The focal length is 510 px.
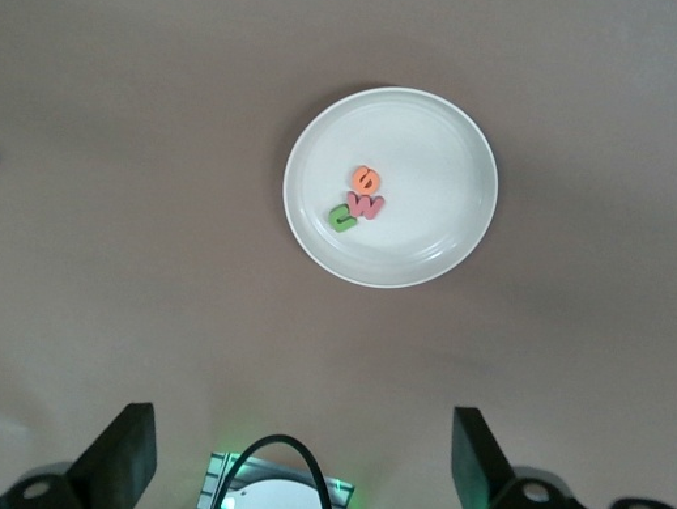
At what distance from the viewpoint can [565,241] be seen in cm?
50.8

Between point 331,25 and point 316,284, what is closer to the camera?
point 331,25

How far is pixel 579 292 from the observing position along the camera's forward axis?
1.750 feet

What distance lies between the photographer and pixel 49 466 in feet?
2.296

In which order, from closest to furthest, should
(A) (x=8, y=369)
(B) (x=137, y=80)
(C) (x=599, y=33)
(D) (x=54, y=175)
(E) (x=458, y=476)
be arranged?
(E) (x=458, y=476)
(C) (x=599, y=33)
(B) (x=137, y=80)
(D) (x=54, y=175)
(A) (x=8, y=369)

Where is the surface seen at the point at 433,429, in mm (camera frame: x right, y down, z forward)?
(118, 218, 636)

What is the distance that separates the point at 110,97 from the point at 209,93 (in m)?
0.094

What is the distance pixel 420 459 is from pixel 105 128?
21.20 inches

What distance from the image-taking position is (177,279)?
0.551m

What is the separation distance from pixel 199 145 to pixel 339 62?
154 mm

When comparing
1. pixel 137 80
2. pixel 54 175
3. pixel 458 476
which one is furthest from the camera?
pixel 54 175

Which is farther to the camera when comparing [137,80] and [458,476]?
[137,80]

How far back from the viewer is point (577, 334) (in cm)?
55.8

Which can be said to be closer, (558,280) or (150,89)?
(150,89)

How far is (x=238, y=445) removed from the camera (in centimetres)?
66.6

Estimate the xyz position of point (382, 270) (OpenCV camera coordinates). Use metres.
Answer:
(0.045, 0.016, 0.519)

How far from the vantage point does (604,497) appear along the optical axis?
2.222ft

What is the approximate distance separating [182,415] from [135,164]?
33.0cm

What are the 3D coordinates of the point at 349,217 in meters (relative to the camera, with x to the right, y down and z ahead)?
(0.011, -0.036, 0.498)

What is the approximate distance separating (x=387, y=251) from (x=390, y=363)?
14.8 centimetres

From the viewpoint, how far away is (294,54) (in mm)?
435

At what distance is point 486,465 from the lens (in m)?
0.117

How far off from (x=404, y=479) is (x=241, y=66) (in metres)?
0.551
